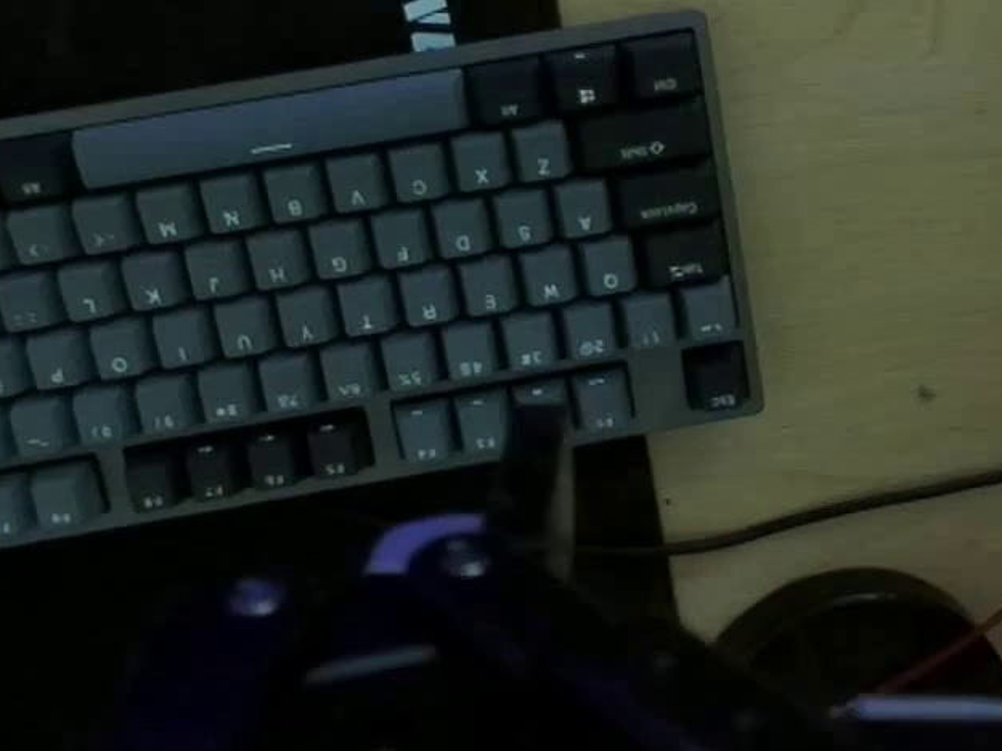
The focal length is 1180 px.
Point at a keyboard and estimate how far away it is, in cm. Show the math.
Location: (82, 321)
Opposite edges: (145, 99), (210, 509)
Span in the image = sqrt((210 - 145)^2 + (509 - 99)^2) = 415 px
True span: about 13.0 cm
Depth = focal length * true span / span in the image = 1180 * 13.0 / 415 = 37.0 cm
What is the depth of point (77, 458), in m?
0.381
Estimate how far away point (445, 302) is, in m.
0.371
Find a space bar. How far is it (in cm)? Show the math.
Location: (411, 105)
Opposite edges: (76, 160), (463, 98)
Span in the image = sqrt((463 - 76)^2 + (160 - 98)^2) = 392 px
True span: about 11.7 cm
Depth = focal length * true span / span in the image = 1180 * 11.7 / 392 = 35.2 cm
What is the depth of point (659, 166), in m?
0.373
